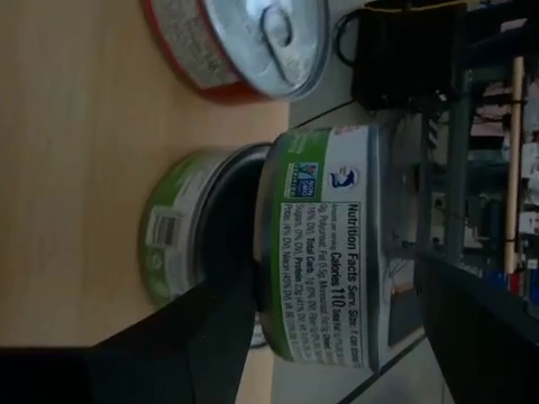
Operator: Should a centred tool travel towards or away from the right side of the frame to grab the barcode?
Robot: away from
Operator: Is the barcode closer to the image's right edge than to its left edge?
Robot: no
